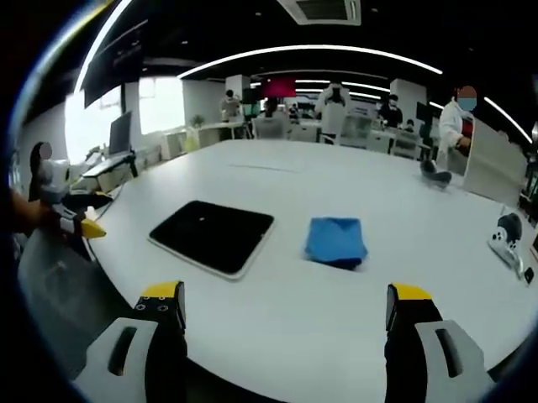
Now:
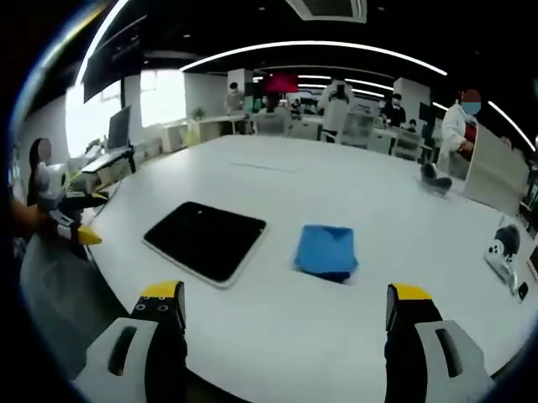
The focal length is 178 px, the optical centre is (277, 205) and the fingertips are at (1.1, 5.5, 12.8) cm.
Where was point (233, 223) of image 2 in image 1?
[240, 219]
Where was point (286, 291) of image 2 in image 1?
[297, 280]
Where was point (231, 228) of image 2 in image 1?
[239, 224]
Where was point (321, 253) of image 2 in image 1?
[330, 242]
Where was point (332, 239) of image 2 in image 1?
[340, 230]
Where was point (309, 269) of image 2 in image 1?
[320, 257]
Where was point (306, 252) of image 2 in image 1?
[315, 242]
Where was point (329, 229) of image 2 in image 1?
[337, 220]
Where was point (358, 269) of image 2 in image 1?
[368, 258]
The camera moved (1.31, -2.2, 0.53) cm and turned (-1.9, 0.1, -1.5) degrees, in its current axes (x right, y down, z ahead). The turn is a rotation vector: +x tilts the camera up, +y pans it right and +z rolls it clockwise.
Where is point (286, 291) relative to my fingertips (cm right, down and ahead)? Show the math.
Match in image 1: (297, 280)
Lens distortion: too large to triangulate
Estimated depth ~ 22.6 cm
Right of the camera ~ 1.2 cm
Down from the camera ~ 12.0 cm
From the fingertips = (right, down, depth) - fingertips = (1.2, 12.0, 22.6) - (1.1, 5.5, 12.8) = (0.1, 6.5, 9.8) cm
Would the fingertips close on that exact spot? no
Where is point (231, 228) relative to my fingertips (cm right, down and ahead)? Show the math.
Match in image 1: (239, 224)
Lens distortion: too large to triangulate
Estimated depth ~ 32.9 cm
Right of the camera ~ -8.8 cm
Down from the camera ~ 4.5 cm
From the fingertips = (right, down, depth) - fingertips = (-8.8, 4.5, 32.9) - (1.1, 5.5, 12.8) = (-9.9, -1.0, 20.1) cm
Would the fingertips close on that exact spot? no
